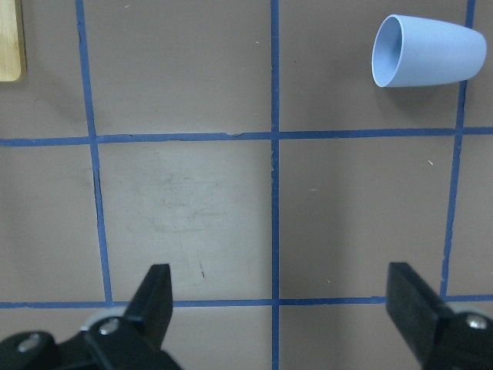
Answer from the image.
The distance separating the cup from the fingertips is 32.5cm.
